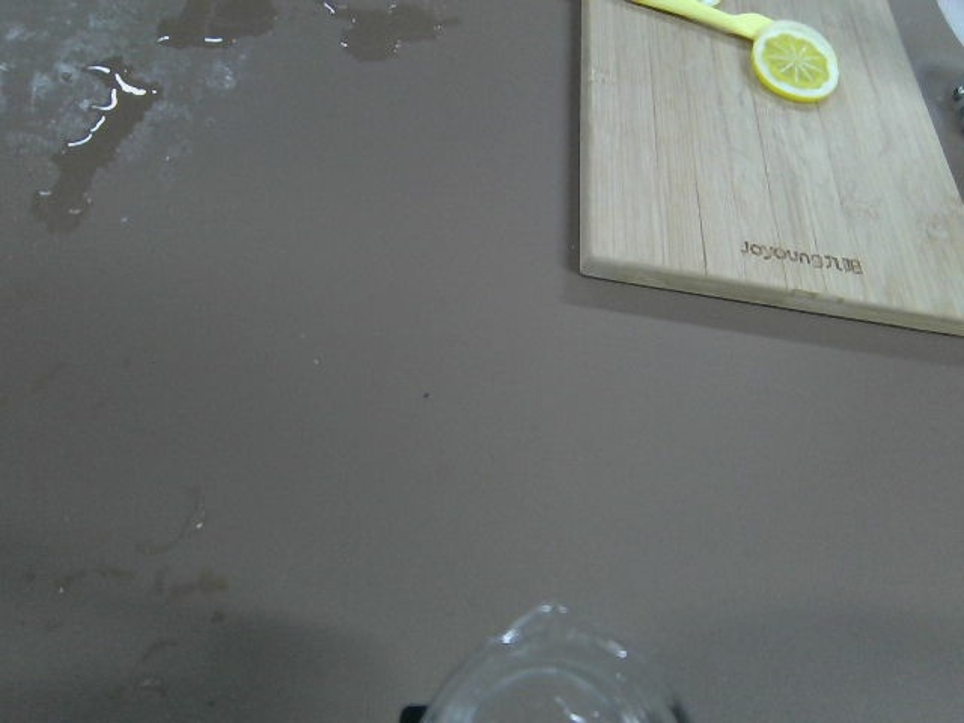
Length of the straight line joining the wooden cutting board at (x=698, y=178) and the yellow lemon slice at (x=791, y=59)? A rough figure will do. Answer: 0.13 meters
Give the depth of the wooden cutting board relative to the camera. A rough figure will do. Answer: 0.40 meters
